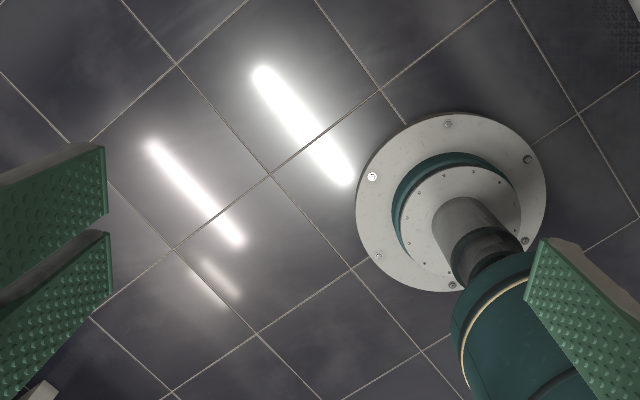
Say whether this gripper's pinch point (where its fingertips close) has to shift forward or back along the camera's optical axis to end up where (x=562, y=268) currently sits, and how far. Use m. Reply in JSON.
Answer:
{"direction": "back", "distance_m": 0.020}

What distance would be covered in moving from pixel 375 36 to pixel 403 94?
17.6 centimetres

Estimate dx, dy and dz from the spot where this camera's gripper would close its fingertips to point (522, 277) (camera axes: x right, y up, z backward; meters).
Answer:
(0.315, -0.103, -0.544)

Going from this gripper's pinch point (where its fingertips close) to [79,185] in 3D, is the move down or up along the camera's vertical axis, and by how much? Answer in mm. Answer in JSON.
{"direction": "up", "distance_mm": 22}

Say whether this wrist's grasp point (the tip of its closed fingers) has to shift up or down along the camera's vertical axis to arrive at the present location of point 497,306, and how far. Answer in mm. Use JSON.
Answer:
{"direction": "down", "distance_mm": 144}

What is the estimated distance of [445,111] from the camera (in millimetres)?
1317

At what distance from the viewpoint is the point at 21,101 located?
132.0cm

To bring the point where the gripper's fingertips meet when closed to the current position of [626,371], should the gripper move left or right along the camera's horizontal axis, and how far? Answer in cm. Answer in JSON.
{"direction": "right", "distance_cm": 8.0}

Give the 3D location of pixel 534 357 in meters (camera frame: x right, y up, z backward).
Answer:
(0.272, -0.200, -0.587)

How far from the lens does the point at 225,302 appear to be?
153.8 cm

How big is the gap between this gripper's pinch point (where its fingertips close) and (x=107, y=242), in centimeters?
8.1

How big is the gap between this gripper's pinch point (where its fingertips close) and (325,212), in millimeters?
1251

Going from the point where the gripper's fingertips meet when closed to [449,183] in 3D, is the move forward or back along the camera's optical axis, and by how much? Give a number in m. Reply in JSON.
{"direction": "forward", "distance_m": 1.046}

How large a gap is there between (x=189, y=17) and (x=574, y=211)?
1.26 metres

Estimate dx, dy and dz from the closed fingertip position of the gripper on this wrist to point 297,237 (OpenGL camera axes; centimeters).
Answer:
(-7.1, -10.0, -127.9)

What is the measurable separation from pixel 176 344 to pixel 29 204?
160.2 cm

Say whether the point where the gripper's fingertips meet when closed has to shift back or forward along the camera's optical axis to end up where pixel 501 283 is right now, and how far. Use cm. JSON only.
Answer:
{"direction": "forward", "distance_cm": 55.7}

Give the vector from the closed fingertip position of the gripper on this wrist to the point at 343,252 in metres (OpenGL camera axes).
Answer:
(0.075, -0.149, -1.296)

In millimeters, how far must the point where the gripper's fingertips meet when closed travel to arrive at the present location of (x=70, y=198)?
86

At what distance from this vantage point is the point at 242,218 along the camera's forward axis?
1.44 m
